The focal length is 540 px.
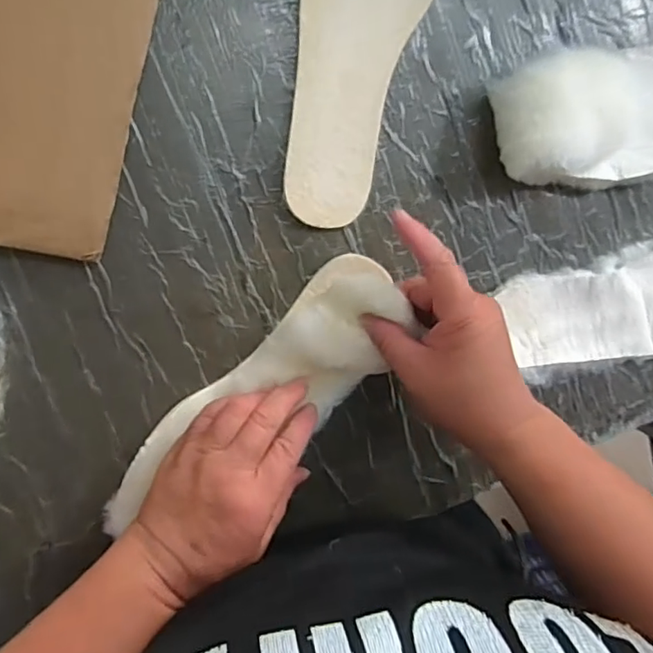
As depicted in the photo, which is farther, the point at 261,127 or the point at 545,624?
the point at 261,127

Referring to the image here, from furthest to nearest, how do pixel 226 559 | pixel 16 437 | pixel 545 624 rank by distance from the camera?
pixel 16 437, pixel 226 559, pixel 545 624

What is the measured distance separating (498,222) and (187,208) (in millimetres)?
233

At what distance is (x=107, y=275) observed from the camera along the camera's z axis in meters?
0.368

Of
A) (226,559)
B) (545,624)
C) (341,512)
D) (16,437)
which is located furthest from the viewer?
(341,512)

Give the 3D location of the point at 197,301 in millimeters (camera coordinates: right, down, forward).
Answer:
(-95, -20, 387)

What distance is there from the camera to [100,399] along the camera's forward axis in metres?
0.388

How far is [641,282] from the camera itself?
0.433 metres

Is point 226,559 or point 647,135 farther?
point 647,135

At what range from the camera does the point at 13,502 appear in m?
0.386

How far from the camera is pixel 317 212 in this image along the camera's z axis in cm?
38.0

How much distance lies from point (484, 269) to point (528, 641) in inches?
9.92

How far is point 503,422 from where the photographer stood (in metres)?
0.335

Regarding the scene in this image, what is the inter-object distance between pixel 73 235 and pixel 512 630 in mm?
318

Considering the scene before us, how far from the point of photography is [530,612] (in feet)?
0.832

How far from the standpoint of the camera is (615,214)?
1.428 feet

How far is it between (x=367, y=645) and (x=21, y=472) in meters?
0.278

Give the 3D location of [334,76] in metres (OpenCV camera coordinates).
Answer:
(0.005, -0.177, 0.364)

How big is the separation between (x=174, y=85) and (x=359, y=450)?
0.985ft

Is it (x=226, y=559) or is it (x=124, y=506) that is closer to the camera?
(x=226, y=559)

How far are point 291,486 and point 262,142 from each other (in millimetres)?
239

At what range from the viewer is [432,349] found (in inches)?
13.20

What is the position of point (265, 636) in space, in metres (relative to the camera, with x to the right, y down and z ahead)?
(-0.026, 0.122, 0.234)
